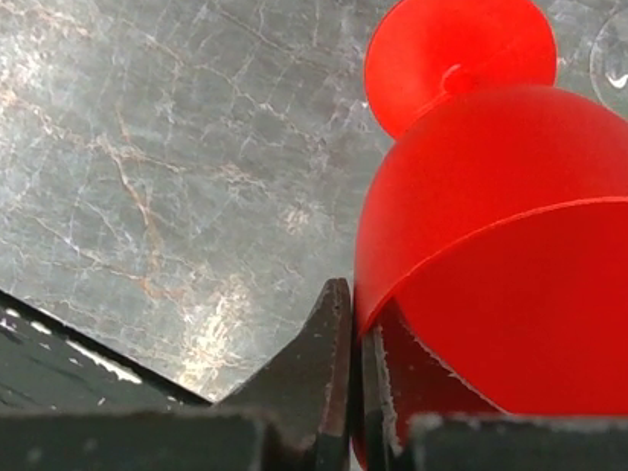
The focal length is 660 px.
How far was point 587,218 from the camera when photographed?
5.97 inches

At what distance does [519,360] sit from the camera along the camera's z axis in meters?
0.159

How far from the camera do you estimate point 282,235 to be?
0.378 meters

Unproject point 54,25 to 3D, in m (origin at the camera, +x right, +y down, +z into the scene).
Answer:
(-0.133, -0.108, 0.345)

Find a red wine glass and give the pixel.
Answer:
(569, 261)

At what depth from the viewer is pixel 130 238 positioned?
1.214 ft

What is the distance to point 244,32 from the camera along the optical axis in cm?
35.4

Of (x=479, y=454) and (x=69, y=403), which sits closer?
(x=479, y=454)

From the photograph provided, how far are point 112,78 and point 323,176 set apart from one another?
0.124m

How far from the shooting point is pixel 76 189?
1.189 feet

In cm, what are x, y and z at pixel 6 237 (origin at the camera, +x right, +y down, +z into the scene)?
(-16.3, 0.1, 36.4)

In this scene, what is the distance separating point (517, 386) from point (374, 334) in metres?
0.067

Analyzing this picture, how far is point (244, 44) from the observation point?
0.356 meters

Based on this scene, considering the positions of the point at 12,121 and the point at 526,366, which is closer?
the point at 526,366

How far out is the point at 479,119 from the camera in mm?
131

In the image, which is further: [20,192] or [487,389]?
[20,192]

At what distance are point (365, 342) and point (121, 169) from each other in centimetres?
28.5

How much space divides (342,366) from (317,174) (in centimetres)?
28.3
